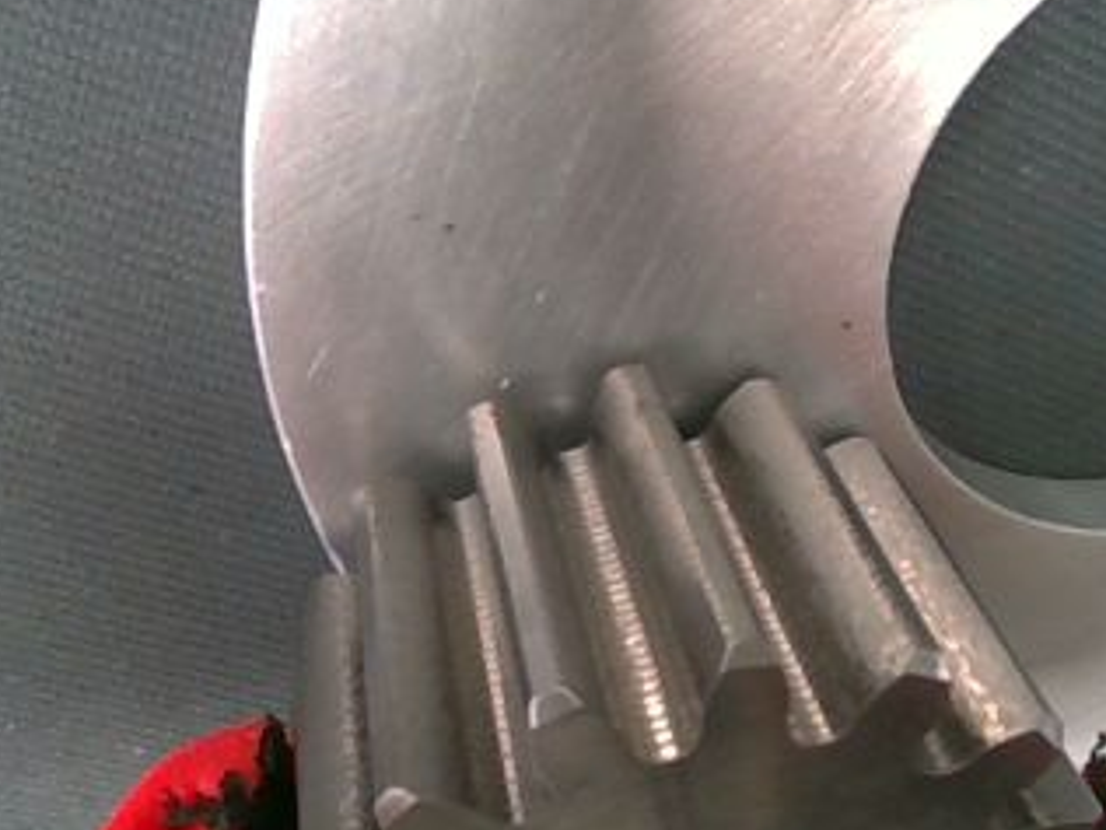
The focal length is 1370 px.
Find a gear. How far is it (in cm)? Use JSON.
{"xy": [691, 796], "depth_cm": 7.6}
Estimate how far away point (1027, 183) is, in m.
0.103
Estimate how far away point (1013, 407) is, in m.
0.114
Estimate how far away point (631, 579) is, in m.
0.082
